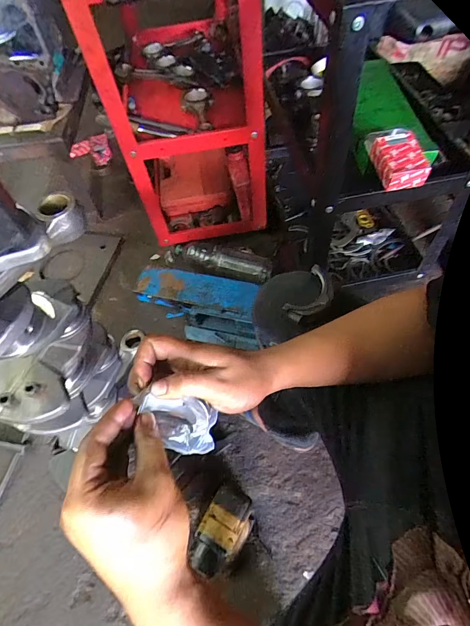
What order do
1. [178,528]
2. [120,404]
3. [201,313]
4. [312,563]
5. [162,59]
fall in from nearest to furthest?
[178,528], [120,404], [312,563], [201,313], [162,59]

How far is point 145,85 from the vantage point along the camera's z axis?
0.996m

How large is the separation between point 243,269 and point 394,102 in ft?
1.782

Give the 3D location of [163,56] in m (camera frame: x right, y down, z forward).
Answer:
(-0.216, -0.777, 1.092)

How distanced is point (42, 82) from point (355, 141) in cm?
87.6

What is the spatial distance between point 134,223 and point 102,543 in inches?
46.51

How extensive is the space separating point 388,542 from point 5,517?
82.9 centimetres

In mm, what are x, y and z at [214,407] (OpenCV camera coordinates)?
(-18, 82, 316)

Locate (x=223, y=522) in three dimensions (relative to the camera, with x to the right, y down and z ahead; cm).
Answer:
(-1.8, 32.8, 56.5)

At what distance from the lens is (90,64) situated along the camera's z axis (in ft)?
2.288

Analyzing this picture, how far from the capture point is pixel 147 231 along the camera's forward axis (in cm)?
128.5

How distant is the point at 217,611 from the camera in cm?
24.5

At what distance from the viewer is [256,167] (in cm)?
102.1

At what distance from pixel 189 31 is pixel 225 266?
819mm

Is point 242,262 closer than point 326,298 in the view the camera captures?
No

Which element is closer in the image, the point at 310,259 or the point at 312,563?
the point at 312,563

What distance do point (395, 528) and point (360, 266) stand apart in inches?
30.56

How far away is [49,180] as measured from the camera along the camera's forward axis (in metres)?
1.183

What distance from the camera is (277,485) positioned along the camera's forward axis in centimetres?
80.2

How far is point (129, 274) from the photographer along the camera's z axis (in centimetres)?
119.3

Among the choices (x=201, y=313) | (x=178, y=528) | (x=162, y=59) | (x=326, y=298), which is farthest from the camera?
(x=162, y=59)

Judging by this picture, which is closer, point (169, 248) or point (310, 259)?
point (310, 259)

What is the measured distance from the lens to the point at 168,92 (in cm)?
102.3
